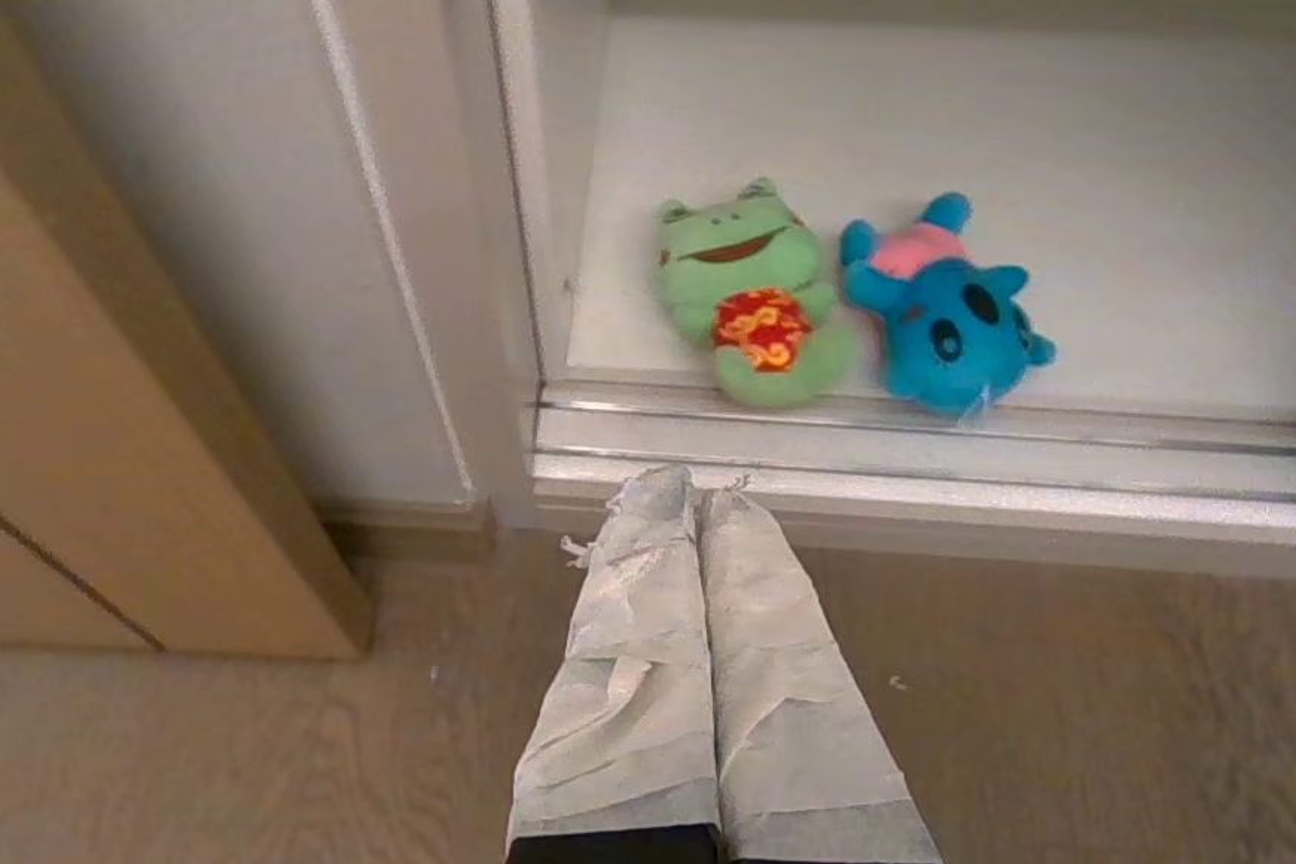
How wide is the green frog plush, for grasping purposes? Tell me briefly.
The green frog plush: about 11.5 cm.
depth from camera for the green frog plush
Tell me briefly.
Around 71.7 cm.
What would the green frog plush measure tip to tip? Tell me briefly.
Looks like 16.6 cm.
Range to the blue toy? Tell me briefly.
Close to 67.9 cm.
